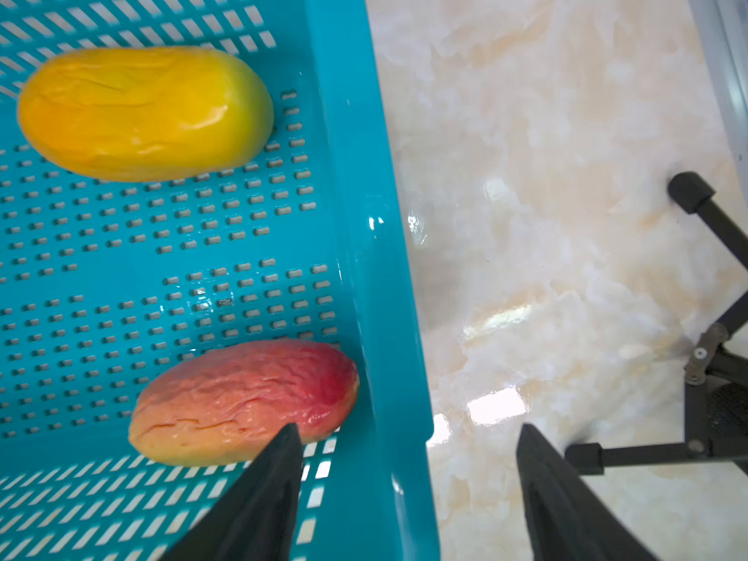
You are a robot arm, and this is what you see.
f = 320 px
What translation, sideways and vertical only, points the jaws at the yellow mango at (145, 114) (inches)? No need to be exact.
left 5 in and up 3 in
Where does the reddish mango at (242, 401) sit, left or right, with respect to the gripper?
left
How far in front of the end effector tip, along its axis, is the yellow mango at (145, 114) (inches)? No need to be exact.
3 in
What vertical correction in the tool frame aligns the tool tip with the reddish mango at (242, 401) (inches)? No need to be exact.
down 1 in
